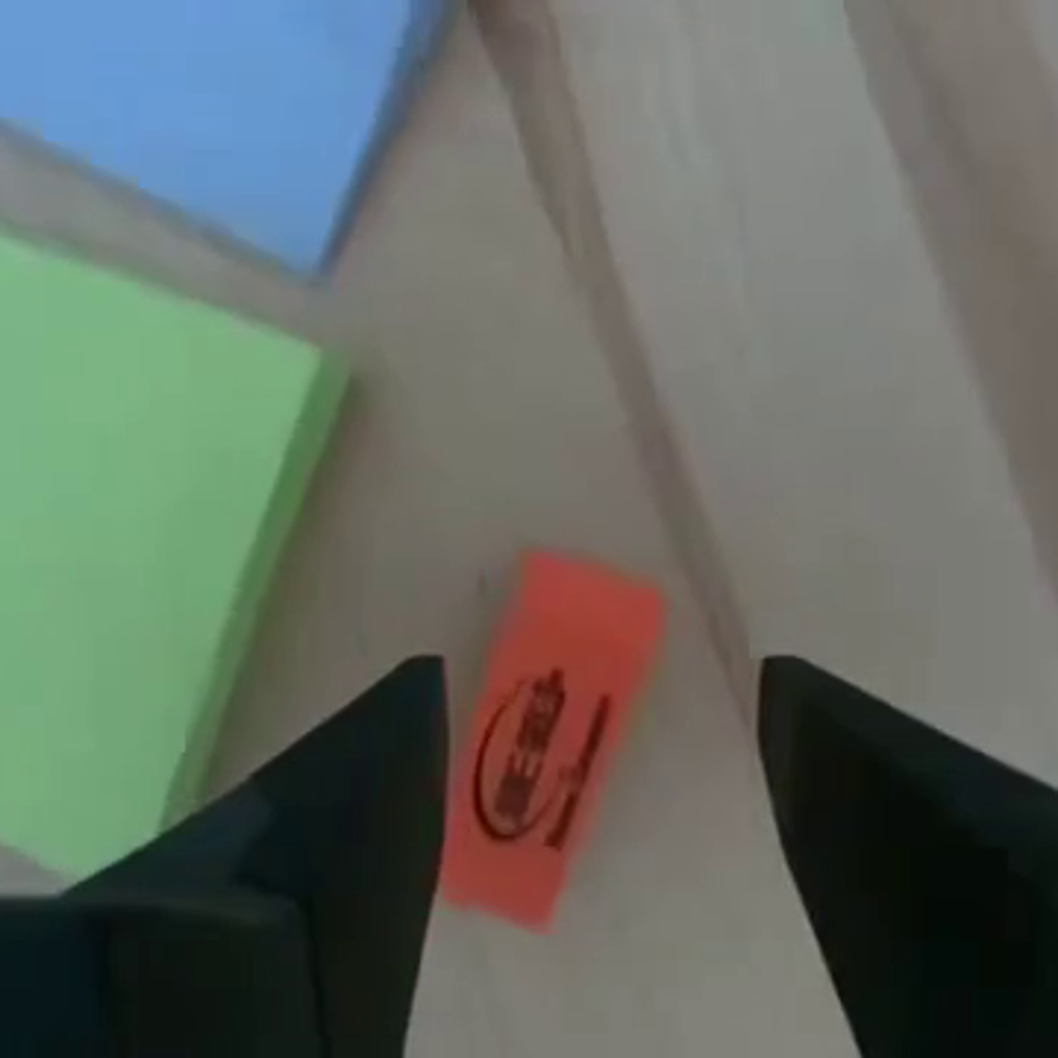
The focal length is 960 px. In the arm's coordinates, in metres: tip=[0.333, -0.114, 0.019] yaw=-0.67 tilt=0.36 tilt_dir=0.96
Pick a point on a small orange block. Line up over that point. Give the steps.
Small orange block: pixel (551, 745)
Going straight down, the gripper lands at: (599, 679)
Gap right in the image ~ -0.007 m
Gap up in the image ~ -0.009 m
Image right, in the arm's axes = (cos(yaw), sin(yaw)) = (cos(-0.67), sin(-0.67)) = (0.784, -0.621)
Image up, in the arm's axes = (-sin(yaw), cos(yaw)) = (0.621, 0.784)
Move = gap right * image right + gap up * image up = -0.007 * (0.784, -0.621) + (-0.009) * (0.621, 0.784) = (-0.011, -0.003) m
Goal = tip + move = (0.333, -0.114) + (-0.011, -0.003) = (0.322, -0.117) m
Length of the move = sqrt((-0.011)**2 + (-0.003)**2) = 0.011 m
Lined up to begin with (within 0.02 m)? 0.011 < 0.02, so yes
